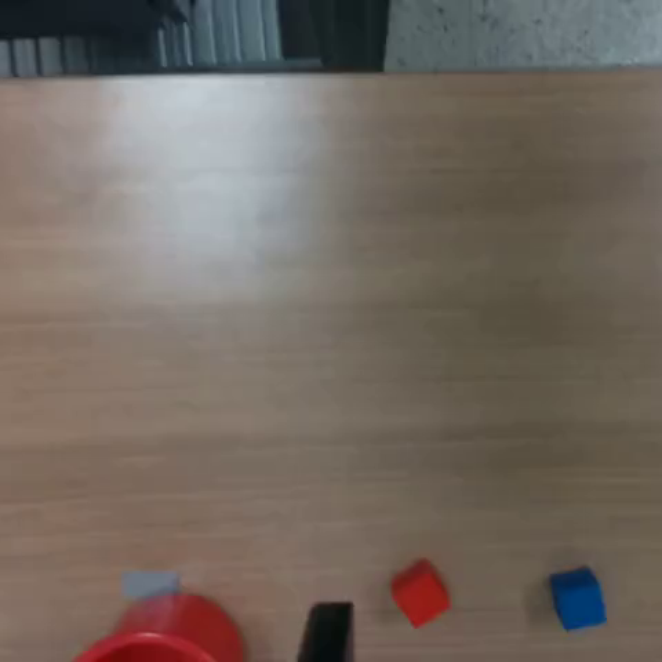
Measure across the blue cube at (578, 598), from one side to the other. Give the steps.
Actual size ≈ 2.8 cm
Opposite edges: (555, 603), (601, 594)
Size in the image = √((601 − 555)² + (603 − 594)²) = 47 px
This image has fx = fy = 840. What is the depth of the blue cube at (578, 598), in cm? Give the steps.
Depth = focal length × actual size / size in the image = 840 × 2.8 / 47 = 50.0 cm
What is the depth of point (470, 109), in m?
0.50
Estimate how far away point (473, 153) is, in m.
0.50
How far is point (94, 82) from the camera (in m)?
0.48
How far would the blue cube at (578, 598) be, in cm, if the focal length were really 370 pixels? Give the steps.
Depth = focal length × actual size / size in the image = 370 × 2.8 / 47 = 22.0 cm
